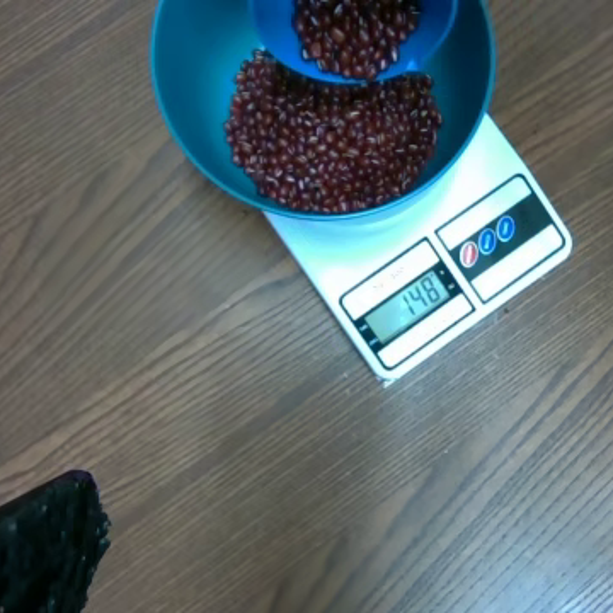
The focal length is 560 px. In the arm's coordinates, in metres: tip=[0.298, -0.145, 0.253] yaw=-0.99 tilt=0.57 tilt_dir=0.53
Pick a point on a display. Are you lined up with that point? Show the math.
Display: at (409, 300)
Going straight down, the gripper lands at: (359, 406)
Gap right in the image ≈ 0.029 m
Gap up in the image ≈ 0.067 m
Image right, in the arm's axes = (cos(yaw), sin(yaw)) = (cos(-0.99), sin(-0.99)) = (0.549, -0.836)
Image up, in the arm's axes = (-sin(yaw), cos(yaw)) = (0.836, 0.549)
Move = gap right * image right + gap up * image up = 0.029 * (0.549, -0.836) + 0.067 * (0.836, 0.549) = (0.072, 0.013) m
New position = tip + move = (0.298, -0.145) + (0.072, 0.013) = (0.370, -0.132) m
Length of the move = sqrt(0.072^2 + 0.013^2) = 0.073 m
Lined up (within 0.02 m)? 0.073 >= 0.02, so no
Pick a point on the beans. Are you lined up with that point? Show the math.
Beans: at (331, 137)
Going straight down, the gripper lands at: (359, 406)
Gap right in the image ≈ -0.019 m
Gap up in the image ≈ 0.150 m
Image right, in the arm's axes = (cos(yaw), sin(yaw)) = (cos(-0.99), sin(-0.99)) = (0.549, -0.836)
Image up, in the arm's axes = (-sin(yaw), cos(yaw)) = (0.836, 0.549)
Move = gap right * image right + gap up * image up = -0.019 * (0.549, -0.836) + 0.150 * (0.836, 0.549) = (0.115, 0.098) m
New position = tip + move = (0.298, -0.145) + (0.115, 0.098) = (0.413, -0.047) m
Length of the move = sqrt(0.115^2 + 0.098^2) = 0.151 m
Lined up (within 0.02 m)? 0.151 >= 0.02, so no
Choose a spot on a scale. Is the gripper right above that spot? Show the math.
Scale: at (525, 196)
Going straight down, the gripper lands at: (359, 406)
Gap right in the image ≈ 0.103 m
Gap up in the image ≈ 0.133 m
Image right, in the arm's axes = (cos(yaw), sin(yaw)) = (cos(-0.99), sin(-0.99)) = (0.549, -0.836)
Image up, in the arm's axes = (-sin(yaw), cos(yaw)) = (0.836, 0.549)
Move = gap right * image right + gap up * image up = 0.103 * (0.549, -0.836) + 0.133 * (0.836, 0.549) = (0.168, -0.013) m
New position = tip + move = (0.298, -0.145) + (0.168, -0.013) = (0.466, -0.158) m
Length of the move = sqrt(0.168^2 + (-0.013)^2) = 0.169 m
Lined up (within 0.02 m)? 0.169 >= 0.02, so no
